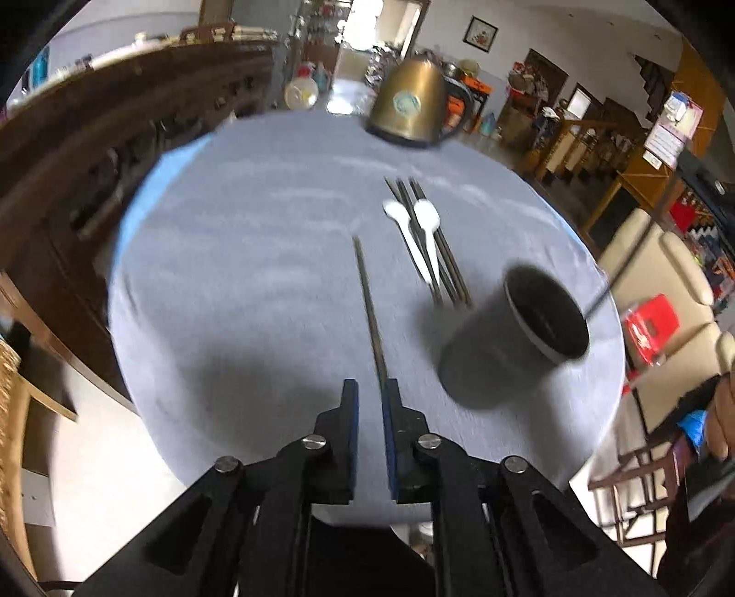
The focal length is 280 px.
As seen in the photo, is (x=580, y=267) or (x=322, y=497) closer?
(x=322, y=497)

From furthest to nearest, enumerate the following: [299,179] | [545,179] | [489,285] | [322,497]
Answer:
1. [545,179]
2. [299,179]
3. [489,285]
4. [322,497]

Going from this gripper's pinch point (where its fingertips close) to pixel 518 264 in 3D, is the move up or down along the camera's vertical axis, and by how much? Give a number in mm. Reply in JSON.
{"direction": "up", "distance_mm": 68}

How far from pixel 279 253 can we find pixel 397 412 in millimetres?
203

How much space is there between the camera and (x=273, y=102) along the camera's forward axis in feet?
6.960

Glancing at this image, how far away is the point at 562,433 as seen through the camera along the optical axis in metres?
0.212

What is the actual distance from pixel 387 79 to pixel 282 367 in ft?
1.879

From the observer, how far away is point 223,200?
27.7 cm

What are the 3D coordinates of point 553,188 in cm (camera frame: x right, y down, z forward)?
(201.4, -136.6, 232.9)

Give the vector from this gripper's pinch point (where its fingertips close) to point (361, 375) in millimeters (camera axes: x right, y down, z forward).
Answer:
(-4, 9, 73)

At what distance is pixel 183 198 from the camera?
0.264 meters

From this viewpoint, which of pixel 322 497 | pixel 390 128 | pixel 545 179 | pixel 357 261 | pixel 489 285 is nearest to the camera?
pixel 322 497

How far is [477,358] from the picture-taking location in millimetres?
171

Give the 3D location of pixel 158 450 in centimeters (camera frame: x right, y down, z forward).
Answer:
(-13.9, 9.0, 13.4)

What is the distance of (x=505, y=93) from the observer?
10.094 feet

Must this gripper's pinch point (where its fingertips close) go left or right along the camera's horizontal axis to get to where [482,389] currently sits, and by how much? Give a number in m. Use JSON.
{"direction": "right", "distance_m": 0.080}

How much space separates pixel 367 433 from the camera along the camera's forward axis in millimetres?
179

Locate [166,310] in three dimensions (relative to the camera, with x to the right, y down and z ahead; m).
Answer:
(-0.162, -0.004, 0.188)

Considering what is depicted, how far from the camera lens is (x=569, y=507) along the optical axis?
46 millimetres

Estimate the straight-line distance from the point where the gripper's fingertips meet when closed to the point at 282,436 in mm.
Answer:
76

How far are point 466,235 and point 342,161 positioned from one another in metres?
0.221

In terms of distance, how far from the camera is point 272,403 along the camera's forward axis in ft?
0.573

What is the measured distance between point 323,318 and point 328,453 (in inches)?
6.11

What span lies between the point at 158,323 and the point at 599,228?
104.51 inches

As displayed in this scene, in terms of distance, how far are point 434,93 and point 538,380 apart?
0.559 metres

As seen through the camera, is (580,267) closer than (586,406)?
No

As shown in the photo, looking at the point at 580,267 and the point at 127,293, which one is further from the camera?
the point at 580,267
